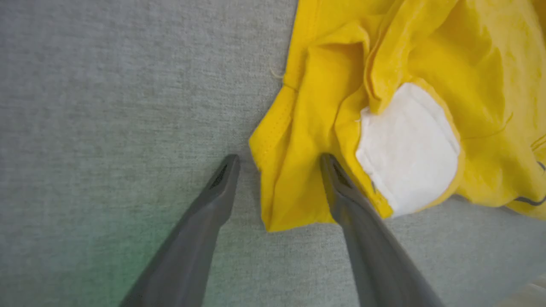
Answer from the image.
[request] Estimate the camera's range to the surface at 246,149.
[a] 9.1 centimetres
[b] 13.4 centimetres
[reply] [a]
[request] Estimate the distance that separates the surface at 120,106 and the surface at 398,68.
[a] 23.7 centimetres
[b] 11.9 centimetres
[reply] [b]
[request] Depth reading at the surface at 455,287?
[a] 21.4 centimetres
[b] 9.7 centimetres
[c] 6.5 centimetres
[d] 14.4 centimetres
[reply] [d]
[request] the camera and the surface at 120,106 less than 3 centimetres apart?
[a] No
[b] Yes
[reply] [a]
